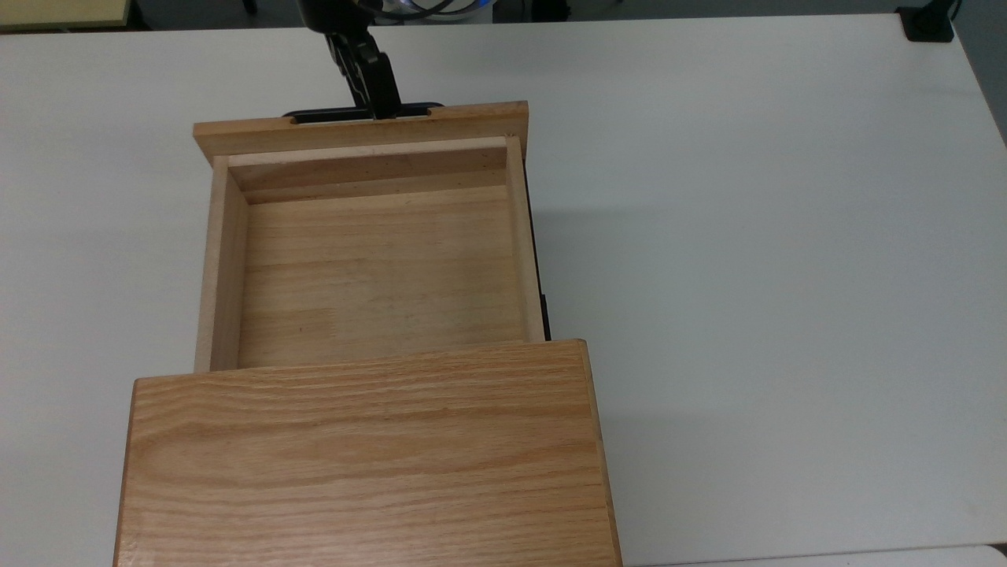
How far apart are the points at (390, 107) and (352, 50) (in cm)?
6.0
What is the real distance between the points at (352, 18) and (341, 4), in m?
0.016
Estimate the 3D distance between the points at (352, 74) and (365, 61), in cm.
4.5
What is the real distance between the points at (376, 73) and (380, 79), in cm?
1.2
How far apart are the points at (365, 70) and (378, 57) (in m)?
0.017
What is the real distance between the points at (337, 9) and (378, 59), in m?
0.052
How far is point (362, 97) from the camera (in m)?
0.749
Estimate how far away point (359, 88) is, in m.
0.658
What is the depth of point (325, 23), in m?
0.614
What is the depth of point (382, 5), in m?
0.634
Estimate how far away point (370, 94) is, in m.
0.634
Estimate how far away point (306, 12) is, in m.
0.616
